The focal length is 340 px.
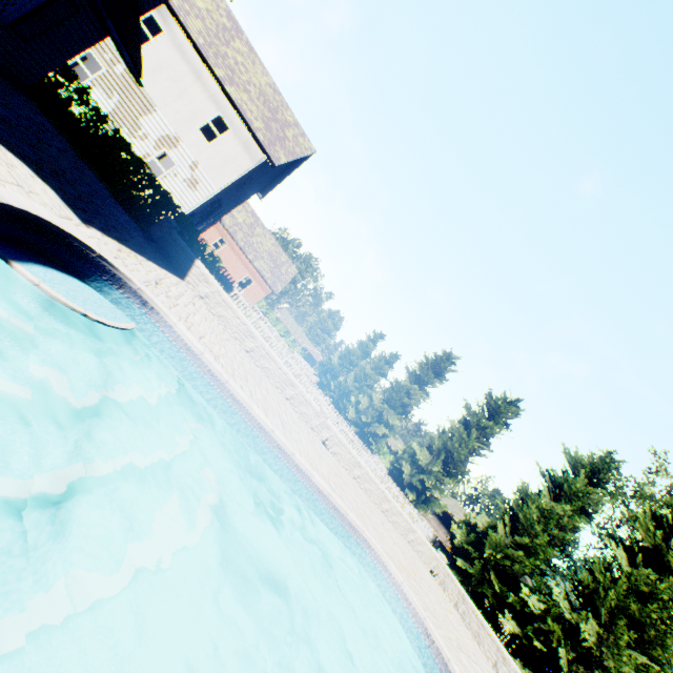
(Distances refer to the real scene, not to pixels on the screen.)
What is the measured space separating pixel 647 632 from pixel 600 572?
223 cm

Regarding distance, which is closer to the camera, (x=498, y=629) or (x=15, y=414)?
(x=15, y=414)

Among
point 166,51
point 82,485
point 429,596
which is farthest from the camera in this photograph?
point 166,51

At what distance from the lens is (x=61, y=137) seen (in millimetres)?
9883

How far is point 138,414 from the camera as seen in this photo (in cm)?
708

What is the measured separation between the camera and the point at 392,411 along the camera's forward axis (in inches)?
1264

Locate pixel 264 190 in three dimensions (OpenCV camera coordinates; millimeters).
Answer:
(-6094, -12322, 28469)

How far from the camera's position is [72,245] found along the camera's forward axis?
5.50 metres

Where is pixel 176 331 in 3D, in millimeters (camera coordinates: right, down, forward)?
(-3407, -101, 7148)

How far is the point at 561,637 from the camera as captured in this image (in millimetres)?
13234

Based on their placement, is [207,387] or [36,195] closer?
[36,195]

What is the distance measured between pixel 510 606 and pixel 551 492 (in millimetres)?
6415

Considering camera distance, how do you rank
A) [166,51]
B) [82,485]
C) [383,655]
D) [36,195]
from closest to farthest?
1. [82,485]
2. [36,195]
3. [383,655]
4. [166,51]

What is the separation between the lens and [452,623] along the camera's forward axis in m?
12.3

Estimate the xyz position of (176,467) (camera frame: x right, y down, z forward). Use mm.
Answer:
(-3686, 3009, 7734)

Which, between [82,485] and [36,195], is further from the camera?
[36,195]

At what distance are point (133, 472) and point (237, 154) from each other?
18.1 meters

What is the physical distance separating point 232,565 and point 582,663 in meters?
15.5

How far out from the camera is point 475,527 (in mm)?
20281

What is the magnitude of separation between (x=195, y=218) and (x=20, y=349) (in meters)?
19.1

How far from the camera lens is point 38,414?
4.57 metres

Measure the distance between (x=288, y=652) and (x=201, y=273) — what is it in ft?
34.9

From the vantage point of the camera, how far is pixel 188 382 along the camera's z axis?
7.43 m
